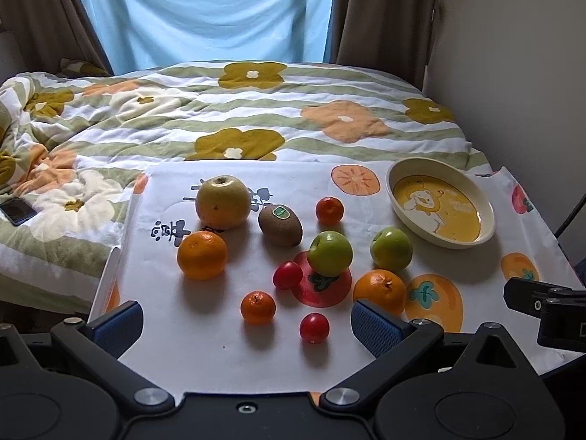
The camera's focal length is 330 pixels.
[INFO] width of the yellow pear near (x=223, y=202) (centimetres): 7.4
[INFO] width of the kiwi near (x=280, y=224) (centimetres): 5.4
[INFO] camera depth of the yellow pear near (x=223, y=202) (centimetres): 40.4
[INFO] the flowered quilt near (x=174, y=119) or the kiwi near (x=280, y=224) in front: kiwi
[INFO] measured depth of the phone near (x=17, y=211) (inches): 29.1
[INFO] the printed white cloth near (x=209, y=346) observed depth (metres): 0.326
